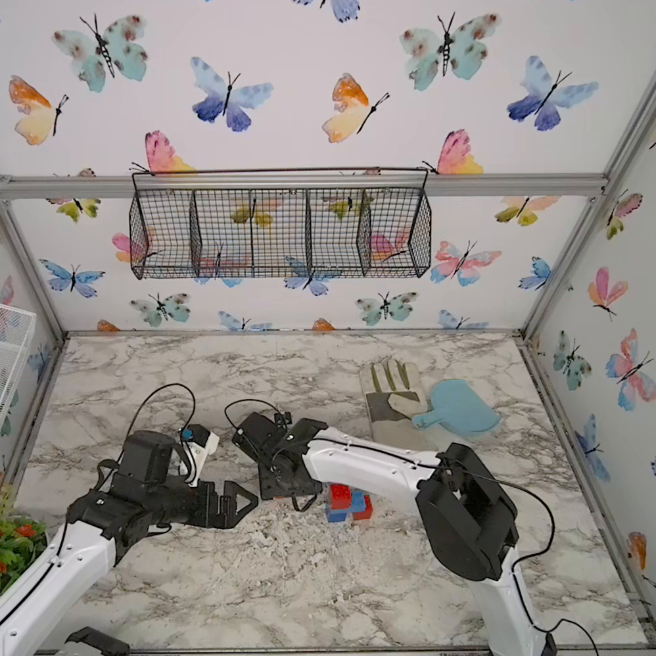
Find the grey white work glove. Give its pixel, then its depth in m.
(402, 382), 1.123 m
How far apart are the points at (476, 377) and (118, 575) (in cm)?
86.7
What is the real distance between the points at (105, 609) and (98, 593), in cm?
3.1
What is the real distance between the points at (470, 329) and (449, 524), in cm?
86.4
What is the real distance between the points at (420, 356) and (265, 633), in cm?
71.3
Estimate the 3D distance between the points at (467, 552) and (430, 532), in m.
0.041
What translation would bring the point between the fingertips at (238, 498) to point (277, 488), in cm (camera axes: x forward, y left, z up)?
4.2, -6.3, 0.8
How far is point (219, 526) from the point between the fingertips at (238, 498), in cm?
9.9
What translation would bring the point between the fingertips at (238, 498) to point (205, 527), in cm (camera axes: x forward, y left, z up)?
-10.4, 4.0, -1.6
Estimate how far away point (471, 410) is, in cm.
108.9
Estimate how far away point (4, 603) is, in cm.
46.5
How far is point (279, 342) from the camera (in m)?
1.219
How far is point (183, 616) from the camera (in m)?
0.823
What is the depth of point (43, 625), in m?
0.466
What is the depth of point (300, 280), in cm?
116.0
